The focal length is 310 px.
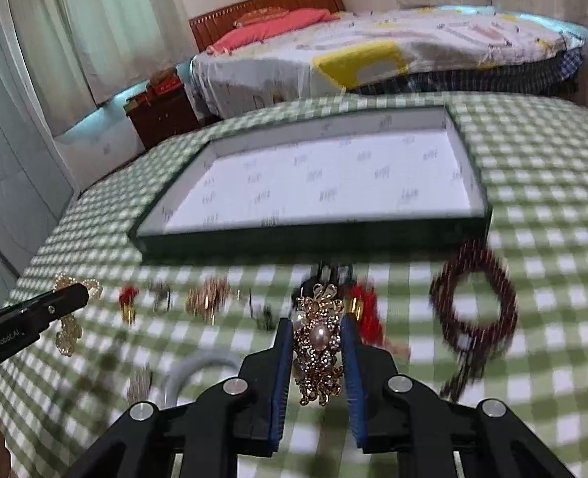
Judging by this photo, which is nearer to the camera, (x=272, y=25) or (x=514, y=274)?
(x=514, y=274)

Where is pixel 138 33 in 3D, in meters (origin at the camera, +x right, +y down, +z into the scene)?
(-1.249, -1.611, 1.807)

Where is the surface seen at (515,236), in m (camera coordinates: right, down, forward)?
(0.168, -0.003, 0.193)

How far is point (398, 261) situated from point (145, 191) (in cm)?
41.7

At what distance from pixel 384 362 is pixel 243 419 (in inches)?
1.73

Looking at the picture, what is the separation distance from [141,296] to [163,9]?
2.523 meters

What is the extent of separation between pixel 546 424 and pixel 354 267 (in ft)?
0.554

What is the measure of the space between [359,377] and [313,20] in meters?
2.416

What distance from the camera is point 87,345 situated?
0.244 meters

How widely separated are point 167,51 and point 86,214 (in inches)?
84.43

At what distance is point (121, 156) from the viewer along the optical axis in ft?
7.590

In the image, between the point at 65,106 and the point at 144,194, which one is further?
the point at 65,106

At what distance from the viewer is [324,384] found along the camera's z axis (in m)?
0.111

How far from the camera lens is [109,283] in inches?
12.06

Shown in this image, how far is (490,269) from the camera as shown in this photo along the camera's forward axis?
0.173m

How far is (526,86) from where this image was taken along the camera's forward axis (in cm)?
77.2

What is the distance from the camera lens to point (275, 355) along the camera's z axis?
90 mm

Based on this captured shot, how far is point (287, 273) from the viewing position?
9.34 inches

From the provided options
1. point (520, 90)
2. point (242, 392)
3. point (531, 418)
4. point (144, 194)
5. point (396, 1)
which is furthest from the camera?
point (396, 1)

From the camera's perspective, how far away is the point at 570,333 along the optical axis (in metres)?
0.125

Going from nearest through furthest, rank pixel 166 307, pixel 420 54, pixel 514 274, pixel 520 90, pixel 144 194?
pixel 514 274 < pixel 166 307 < pixel 144 194 < pixel 420 54 < pixel 520 90

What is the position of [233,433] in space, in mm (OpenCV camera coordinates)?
(-15, 45, 61)
